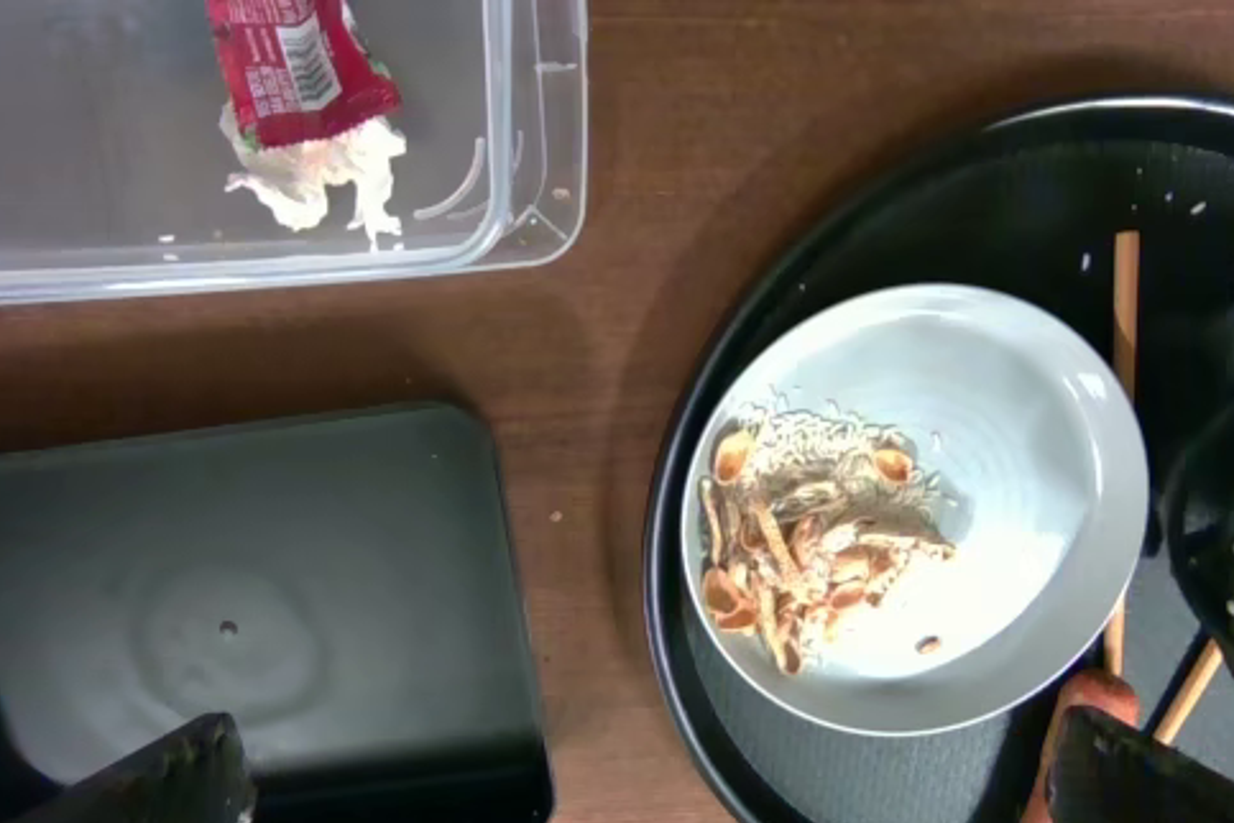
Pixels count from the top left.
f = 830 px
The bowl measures 18.6 centimetres across.
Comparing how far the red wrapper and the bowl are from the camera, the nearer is the red wrapper.
